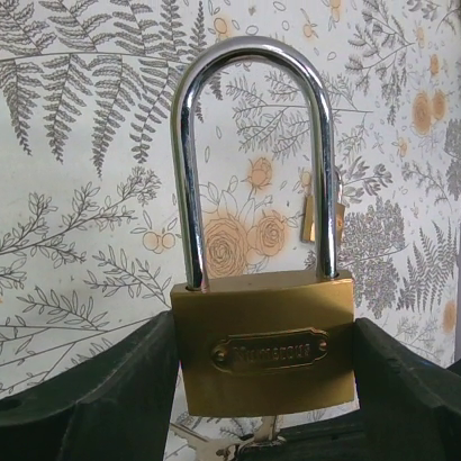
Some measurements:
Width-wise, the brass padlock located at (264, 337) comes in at 4.7 centimeters.
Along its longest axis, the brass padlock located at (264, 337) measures 11.5 centimeters.
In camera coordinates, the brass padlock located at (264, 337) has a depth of 13.8 centimeters.
